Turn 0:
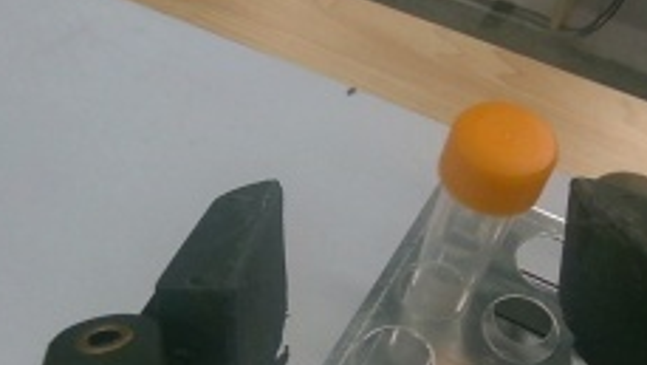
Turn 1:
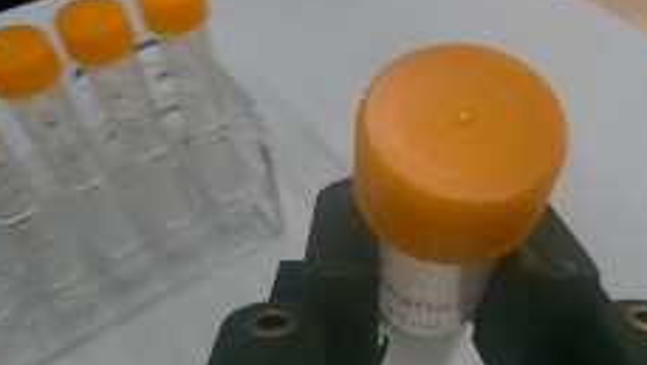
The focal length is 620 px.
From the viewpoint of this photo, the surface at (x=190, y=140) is 230 millimetres away.
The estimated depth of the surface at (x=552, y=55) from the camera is 357 millimetres.
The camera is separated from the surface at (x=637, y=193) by 281 millimetres.
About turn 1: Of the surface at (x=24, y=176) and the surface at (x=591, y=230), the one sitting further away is the surface at (x=591, y=230).
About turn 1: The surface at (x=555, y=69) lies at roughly 348 millimetres from the camera.
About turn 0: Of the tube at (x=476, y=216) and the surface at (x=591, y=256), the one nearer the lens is the surface at (x=591, y=256).
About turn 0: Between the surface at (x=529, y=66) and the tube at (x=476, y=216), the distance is 276 millimetres.
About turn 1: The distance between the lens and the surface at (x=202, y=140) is 231 millimetres.
